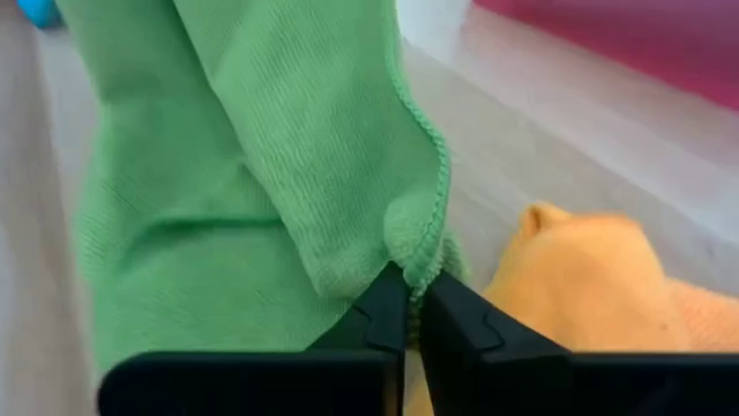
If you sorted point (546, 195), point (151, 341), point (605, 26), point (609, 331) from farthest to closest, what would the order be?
point (605, 26), point (546, 195), point (151, 341), point (609, 331)

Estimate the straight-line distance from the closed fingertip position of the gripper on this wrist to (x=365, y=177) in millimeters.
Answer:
34

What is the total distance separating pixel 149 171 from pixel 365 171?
106 mm

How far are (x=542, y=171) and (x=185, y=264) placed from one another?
16.8 centimetres

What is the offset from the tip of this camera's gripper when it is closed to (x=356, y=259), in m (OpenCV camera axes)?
(-0.015, -0.003, 0.008)

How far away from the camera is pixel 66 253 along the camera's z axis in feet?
0.508

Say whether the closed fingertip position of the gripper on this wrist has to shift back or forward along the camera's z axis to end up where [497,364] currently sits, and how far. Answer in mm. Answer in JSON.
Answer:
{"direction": "back", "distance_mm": 57}

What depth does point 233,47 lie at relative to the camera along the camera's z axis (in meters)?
0.143

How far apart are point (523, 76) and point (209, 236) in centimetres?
21.8

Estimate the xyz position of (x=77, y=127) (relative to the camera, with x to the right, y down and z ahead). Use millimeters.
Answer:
(-169, -48, 213)

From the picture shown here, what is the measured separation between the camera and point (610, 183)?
0.596 feet

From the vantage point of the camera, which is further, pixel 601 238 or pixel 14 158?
pixel 14 158

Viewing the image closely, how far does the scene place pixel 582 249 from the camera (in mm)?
117

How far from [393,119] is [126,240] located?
114 millimetres

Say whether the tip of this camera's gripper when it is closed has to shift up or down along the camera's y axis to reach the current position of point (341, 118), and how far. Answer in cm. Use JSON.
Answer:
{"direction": "up", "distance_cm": 4.9}

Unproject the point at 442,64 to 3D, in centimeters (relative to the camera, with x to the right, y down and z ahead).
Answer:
(5.0, -10.3, 26.2)

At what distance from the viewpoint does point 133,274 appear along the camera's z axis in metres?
0.140

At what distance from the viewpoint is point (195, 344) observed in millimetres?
123

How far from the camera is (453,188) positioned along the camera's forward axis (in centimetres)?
18.0

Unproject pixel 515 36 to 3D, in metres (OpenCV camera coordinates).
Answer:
(0.113, -0.137, 0.292)

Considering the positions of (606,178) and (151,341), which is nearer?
(151,341)

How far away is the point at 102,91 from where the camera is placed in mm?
181

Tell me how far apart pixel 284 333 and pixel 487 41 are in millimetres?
262

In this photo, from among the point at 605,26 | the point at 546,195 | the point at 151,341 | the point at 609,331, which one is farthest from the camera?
the point at 605,26

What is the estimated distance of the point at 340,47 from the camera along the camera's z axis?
0.128 meters

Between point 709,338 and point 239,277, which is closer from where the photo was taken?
point 709,338

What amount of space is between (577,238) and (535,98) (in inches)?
5.59
